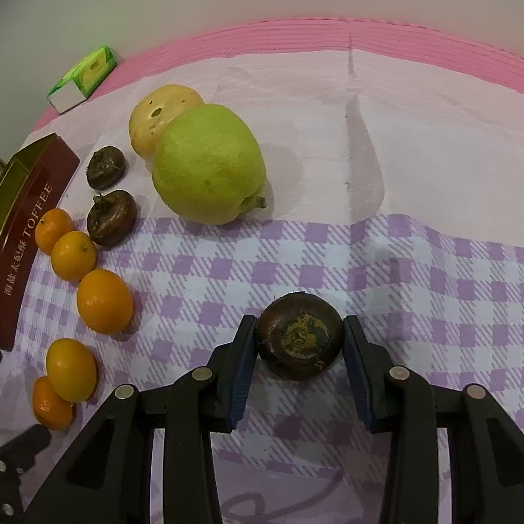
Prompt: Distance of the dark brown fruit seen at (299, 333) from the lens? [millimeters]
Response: 104

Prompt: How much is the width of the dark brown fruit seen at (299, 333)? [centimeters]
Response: 3.6

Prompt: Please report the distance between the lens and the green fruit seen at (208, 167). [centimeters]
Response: 11.1

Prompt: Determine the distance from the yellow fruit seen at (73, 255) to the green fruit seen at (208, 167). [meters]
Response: 0.119

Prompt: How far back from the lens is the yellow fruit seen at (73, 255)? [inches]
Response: 5.2

